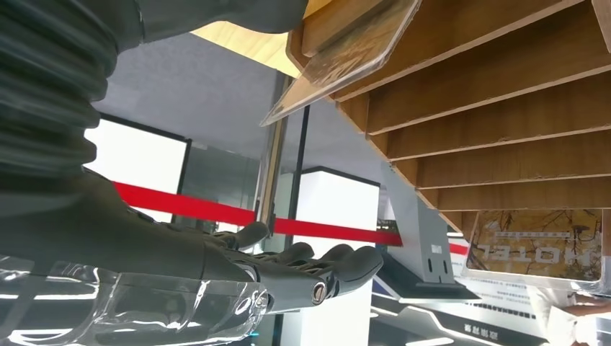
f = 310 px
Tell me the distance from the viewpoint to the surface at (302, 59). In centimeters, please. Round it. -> 14
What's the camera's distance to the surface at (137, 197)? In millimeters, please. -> 685
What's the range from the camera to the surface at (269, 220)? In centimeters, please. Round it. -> 83
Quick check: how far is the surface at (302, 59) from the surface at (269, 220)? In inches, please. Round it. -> 28
